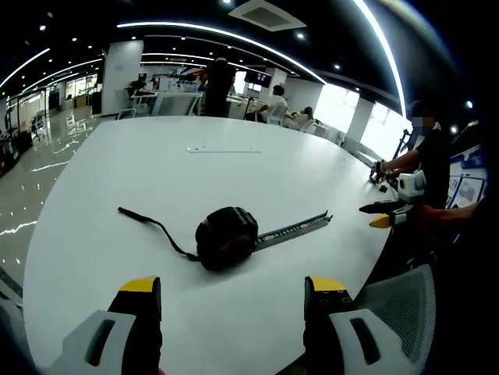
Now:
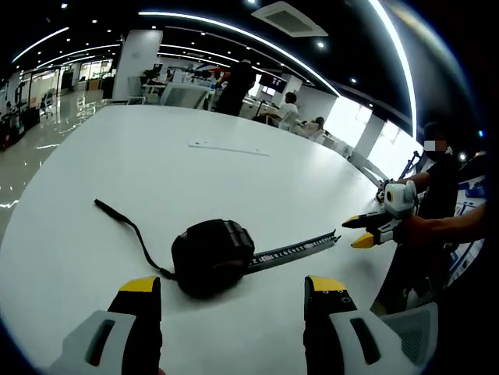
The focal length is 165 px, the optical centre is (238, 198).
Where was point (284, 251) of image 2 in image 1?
[284, 231]
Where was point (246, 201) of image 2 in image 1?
[247, 194]
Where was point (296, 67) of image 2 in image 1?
[279, 60]
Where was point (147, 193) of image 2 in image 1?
[162, 197]
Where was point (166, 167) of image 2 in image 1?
[174, 173]
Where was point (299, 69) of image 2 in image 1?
[282, 61]
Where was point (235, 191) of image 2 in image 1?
[236, 187]
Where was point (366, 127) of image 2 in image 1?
[356, 111]
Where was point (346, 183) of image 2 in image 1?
[341, 169]
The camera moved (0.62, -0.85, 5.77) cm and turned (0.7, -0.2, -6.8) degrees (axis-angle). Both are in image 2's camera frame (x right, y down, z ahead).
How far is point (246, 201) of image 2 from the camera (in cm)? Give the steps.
Match in image 1: (247, 194)
Lens distortion: small
Corrected for the turn = (247, 194) rotated by (-0.7, 0.2, 6.8) degrees = (248, 197)
Parallax in y = 197 − 201 = -4 px, too small to triangulate
Estimated depth ≈ 33.8 cm
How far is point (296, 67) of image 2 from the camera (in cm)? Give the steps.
Match in image 1: (279, 60)
Lens distortion: too large to triangulate
Estimated depth ≈ 428.5 cm
